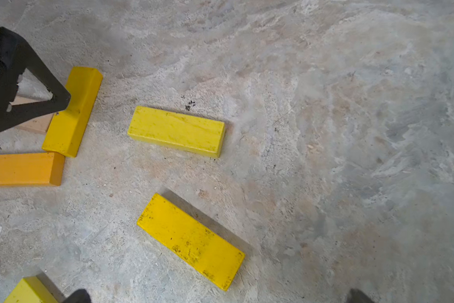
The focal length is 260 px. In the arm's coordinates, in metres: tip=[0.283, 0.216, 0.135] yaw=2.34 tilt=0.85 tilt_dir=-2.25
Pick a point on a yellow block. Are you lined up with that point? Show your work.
Yellow block: pixel (200, 247)
Going straight down, the gripper lands at: (234, 281)
Gap right in the picture ≈ -0.027 m
Gap up in the picture ≈ 0.023 m
Picture right, in the arm's axes = (cos(yaw), sin(yaw)) = (cos(2.34), sin(2.34)) = (-0.696, 0.718)
Picture up, in the arm's axes = (-sin(yaw), cos(yaw)) = (-0.718, -0.696)
Move = gap right × picture right + gap up × picture up = -0.027 × (-0.696, 0.718) + 0.023 × (-0.718, -0.696) = (0.002, -0.035) m
Goal = tip + move = (0.283, 0.216) + (0.002, -0.035) = (0.285, 0.181) m
Distance to move = √(0.002² + (-0.035)²) = 0.035 m
Lined up (within 0.02 m)? 0.035 ≥ 0.02, so no
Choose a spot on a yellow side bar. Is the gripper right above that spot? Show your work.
Yellow side bar: pixel (65, 134)
Going straight down, the gripper lands at: (234, 281)
Gap right in the picture ≈ -0.169 m
Gap up in the picture ≈ 0.125 m
Picture right, in the arm's axes = (cos(yaw), sin(yaw)) = (cos(2.34), sin(2.34)) = (-0.696, 0.718)
Picture up, in the arm's axes = (-sin(yaw), cos(yaw)) = (-0.718, -0.696)
Move = gap right × picture right + gap up × picture up = -0.169 × (-0.696, 0.718) + 0.125 × (-0.718, -0.696) = (0.028, -0.208) m
Goal = tip + move = (0.283, 0.216) + (0.028, -0.208) = (0.311, 0.008) m
Distance to move = √(0.028² + (-0.208)²) = 0.210 m
Lined up (within 0.02 m)? 0.210 ≥ 0.02, so no
